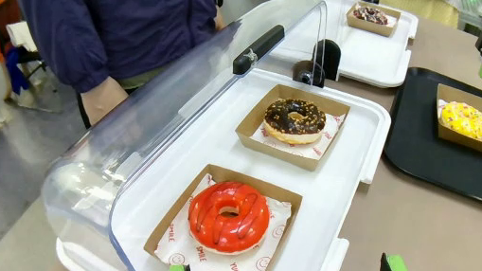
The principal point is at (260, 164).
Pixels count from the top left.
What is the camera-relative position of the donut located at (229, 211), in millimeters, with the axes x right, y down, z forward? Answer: (-35, 54, 385)
